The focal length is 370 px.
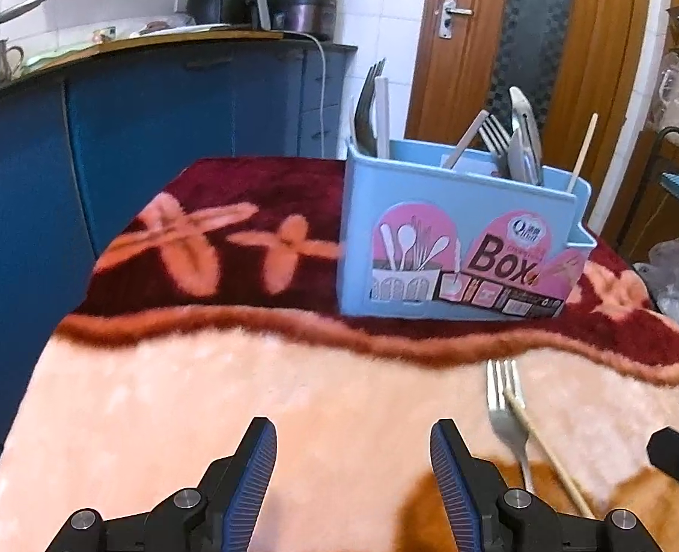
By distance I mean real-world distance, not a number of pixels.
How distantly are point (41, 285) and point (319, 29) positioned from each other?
1.26 m

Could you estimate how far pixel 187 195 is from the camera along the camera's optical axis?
38.0cm

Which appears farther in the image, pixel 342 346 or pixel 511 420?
pixel 342 346

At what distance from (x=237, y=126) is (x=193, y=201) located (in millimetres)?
647

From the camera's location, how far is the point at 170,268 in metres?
0.27

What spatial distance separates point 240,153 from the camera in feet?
3.19

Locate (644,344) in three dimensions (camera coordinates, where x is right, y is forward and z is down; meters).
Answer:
(0.270, 0.243, 0.050)

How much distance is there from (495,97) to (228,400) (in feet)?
4.76

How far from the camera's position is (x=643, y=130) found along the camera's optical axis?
3.118 feet

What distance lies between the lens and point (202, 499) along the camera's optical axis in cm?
7.0

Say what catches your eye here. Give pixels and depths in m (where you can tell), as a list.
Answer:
- light blue utensil box (460, 243): 0.216 m
- blanket-covered table (184, 400): 0.176 m
- wooden door (533, 27)
- metal fork (507, 425): 0.177 m
- wooden chopstick (556, 463): 0.153 m

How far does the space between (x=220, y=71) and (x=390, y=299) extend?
80.1 centimetres

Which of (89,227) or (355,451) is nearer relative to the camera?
(355,451)

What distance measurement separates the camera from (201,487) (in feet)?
0.25

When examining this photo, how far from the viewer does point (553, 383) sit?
0.20m

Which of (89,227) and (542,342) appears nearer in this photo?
(542,342)

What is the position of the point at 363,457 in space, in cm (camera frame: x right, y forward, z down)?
(1.1, 15.9, 8.5)

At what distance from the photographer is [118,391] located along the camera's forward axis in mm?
174
